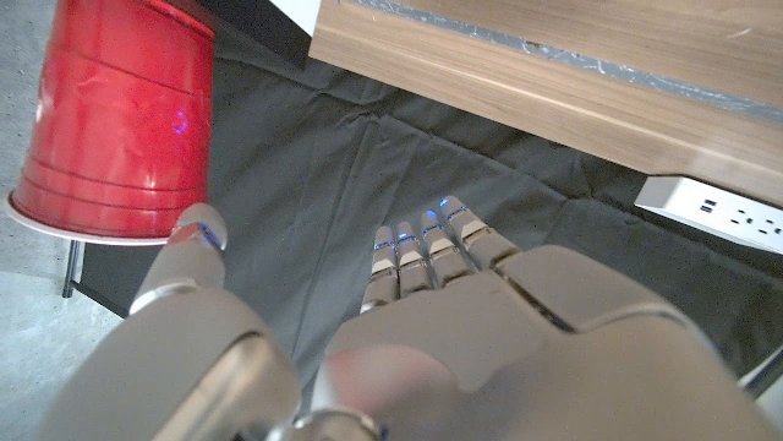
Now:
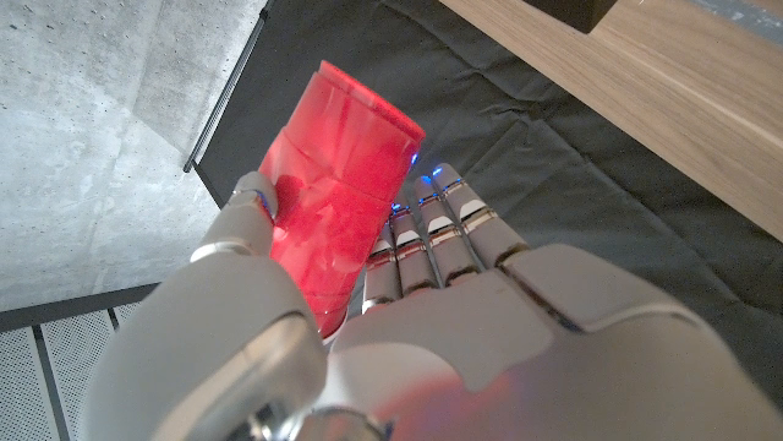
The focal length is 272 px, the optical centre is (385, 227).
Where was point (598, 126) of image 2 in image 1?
[428, 105]
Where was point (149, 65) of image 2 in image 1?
out of view
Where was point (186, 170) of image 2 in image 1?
[67, 295]
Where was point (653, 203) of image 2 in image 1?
[488, 150]
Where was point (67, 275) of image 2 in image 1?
out of view
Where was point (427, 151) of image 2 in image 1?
[307, 176]
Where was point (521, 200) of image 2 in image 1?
[398, 187]
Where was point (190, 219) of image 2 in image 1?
[95, 344]
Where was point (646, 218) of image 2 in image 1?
[488, 164]
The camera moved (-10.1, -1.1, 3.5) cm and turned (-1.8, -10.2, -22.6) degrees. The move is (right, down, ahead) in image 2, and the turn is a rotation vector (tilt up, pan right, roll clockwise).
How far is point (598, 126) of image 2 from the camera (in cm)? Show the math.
Same point in image 1: (428, 105)
Lens distortion: small, but non-square pixels can throw off triangulation
Estimated depth: about 44.6 cm
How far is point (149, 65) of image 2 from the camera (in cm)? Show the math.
Same point in image 1: out of view, so can't triangulate
Estimated depth: about 67.1 cm
